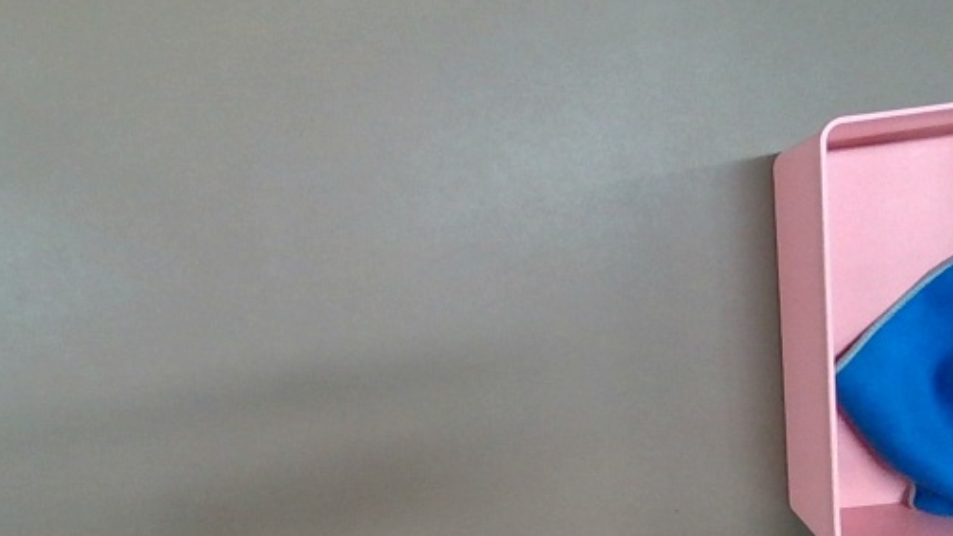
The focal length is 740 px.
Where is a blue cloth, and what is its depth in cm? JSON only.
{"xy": [933, 383], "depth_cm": 58.3}
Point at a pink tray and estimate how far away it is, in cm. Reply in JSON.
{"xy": [895, 192], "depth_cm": 57.9}
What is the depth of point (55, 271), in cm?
62.9
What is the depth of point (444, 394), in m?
0.628
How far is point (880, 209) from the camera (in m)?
0.582
